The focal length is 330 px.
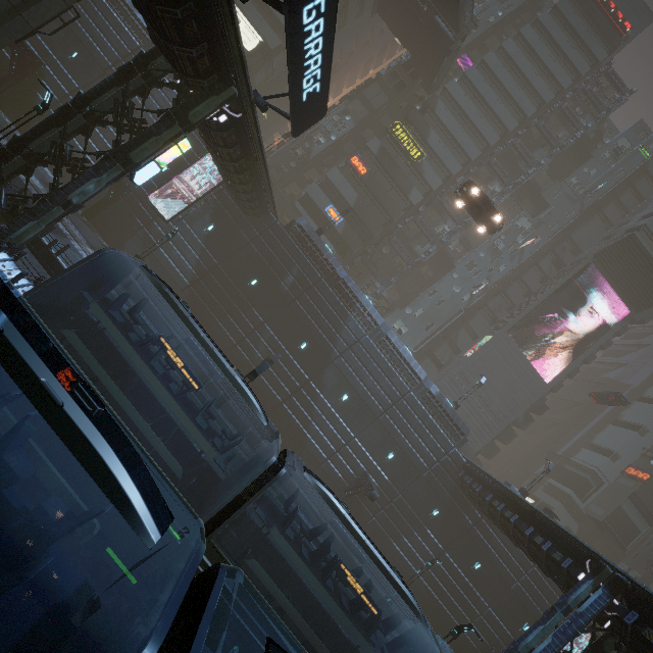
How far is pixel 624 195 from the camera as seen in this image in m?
44.7

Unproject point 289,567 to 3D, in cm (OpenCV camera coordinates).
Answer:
(-133, 859, 1162)

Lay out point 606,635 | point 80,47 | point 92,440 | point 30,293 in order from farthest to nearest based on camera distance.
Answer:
point 80,47 → point 606,635 → point 30,293 → point 92,440

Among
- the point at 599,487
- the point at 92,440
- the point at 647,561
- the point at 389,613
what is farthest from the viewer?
the point at 647,561

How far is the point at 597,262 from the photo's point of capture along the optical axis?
40781 millimetres

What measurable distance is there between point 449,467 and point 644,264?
3517cm

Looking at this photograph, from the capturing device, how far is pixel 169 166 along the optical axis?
26766mm

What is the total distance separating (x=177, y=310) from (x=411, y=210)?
122 feet

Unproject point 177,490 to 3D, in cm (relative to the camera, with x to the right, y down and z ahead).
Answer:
(-434, 475, 948)

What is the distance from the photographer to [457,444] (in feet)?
91.1

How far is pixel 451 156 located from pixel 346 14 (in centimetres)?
2451

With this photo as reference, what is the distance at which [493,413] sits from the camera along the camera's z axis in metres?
39.3

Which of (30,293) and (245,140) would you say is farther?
(245,140)

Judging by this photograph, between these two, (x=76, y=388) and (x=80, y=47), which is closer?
(x=76, y=388)

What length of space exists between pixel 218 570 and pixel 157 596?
2.70ft

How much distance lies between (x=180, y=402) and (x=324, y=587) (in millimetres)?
7228

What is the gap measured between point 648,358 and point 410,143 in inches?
2397

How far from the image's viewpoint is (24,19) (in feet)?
50.5

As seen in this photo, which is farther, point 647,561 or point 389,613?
point 647,561

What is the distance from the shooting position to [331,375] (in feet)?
88.7

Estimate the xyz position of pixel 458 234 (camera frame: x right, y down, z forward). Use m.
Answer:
(16.68, -11.66, 41.22)

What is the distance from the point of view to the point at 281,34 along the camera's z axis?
134 ft

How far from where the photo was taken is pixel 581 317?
180 ft
